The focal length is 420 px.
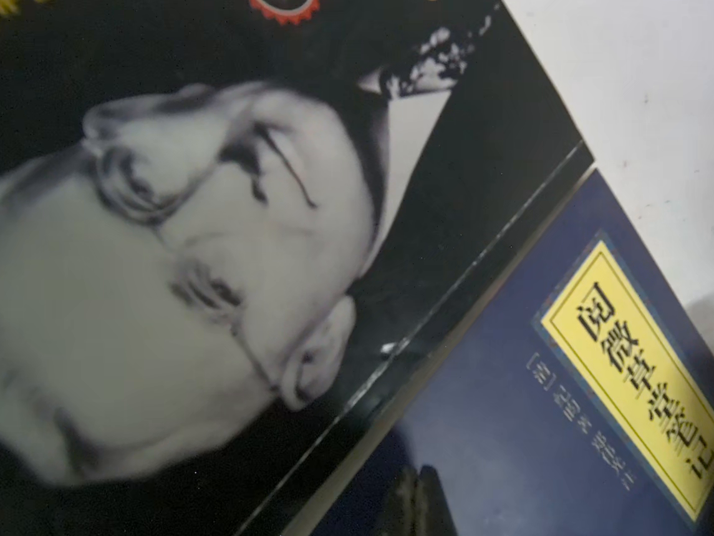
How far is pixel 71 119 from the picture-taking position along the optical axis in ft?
0.274

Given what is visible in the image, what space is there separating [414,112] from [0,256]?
85mm

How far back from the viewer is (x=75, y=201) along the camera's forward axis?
0.279 ft

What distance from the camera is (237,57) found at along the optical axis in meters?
0.090

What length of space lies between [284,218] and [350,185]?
16 millimetres

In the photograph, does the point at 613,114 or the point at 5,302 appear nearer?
the point at 5,302

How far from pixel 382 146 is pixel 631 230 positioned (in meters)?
0.081

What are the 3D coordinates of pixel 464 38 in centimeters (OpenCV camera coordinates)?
(2.8, -5.6, 10.4)

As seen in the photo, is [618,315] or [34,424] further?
[618,315]

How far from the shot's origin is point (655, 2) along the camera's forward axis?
0.403ft

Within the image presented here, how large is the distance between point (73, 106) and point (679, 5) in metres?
0.176

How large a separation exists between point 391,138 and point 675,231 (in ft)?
0.340

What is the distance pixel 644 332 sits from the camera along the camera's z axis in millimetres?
117

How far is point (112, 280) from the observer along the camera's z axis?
3.44 inches

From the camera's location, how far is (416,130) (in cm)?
10.1

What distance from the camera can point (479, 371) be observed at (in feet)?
0.341

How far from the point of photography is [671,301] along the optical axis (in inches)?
4.73

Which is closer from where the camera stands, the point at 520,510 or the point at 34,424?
the point at 34,424

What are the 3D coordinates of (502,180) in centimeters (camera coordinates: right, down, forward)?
(4.0, -2.2, 10.8)

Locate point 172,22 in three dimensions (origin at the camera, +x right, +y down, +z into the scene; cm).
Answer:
(-3.5, -4.5, 8.7)
